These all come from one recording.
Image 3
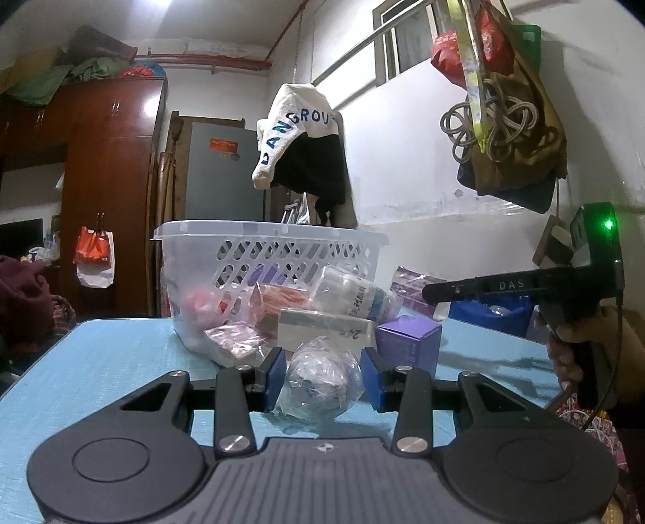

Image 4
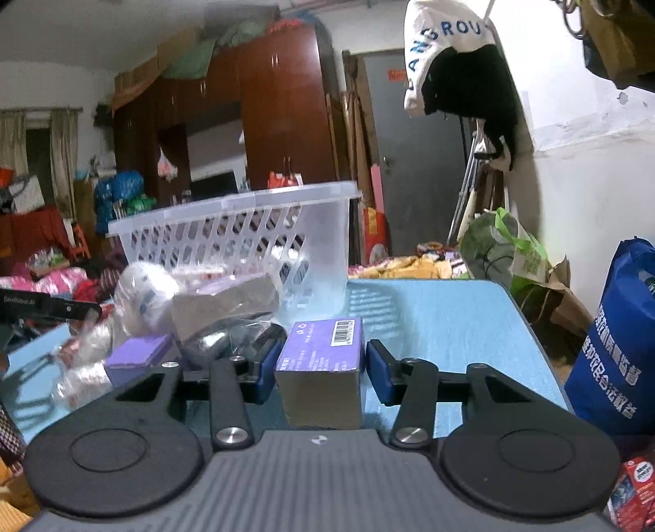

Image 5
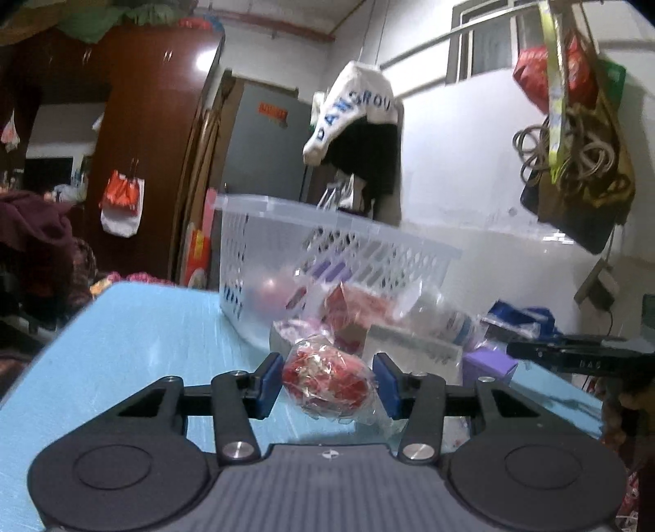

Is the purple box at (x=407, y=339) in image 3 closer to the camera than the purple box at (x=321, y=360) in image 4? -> No.
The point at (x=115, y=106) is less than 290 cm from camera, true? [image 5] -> Yes.
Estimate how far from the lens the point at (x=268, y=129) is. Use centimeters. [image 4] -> 236.2
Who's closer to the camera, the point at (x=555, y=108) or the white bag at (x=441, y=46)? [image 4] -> point at (x=555, y=108)
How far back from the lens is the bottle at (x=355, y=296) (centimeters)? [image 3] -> 23.7
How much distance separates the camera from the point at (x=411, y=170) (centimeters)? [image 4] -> 245.1
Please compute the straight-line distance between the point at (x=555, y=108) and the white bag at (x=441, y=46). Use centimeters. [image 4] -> 51.6
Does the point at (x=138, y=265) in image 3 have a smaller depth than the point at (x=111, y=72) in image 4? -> Yes.
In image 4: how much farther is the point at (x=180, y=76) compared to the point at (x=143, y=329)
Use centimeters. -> 216.7
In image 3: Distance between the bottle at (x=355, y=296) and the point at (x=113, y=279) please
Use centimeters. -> 234.8
